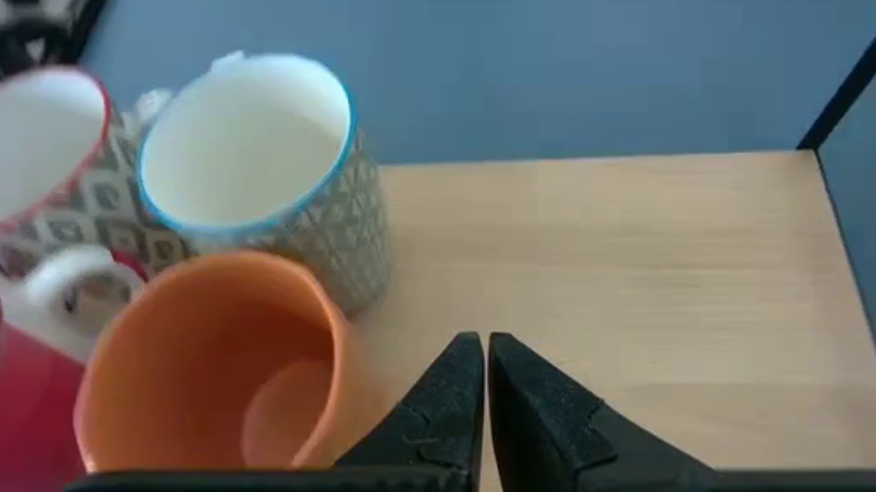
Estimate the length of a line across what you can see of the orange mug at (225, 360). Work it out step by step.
Real span ≈ 8.8 cm
Endpoints: (91, 362), (363, 358)
Span in the image = √((363 − 91)² + (362 − 358)²) = 272 px
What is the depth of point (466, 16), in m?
0.43
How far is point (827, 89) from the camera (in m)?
0.34
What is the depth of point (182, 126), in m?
0.21
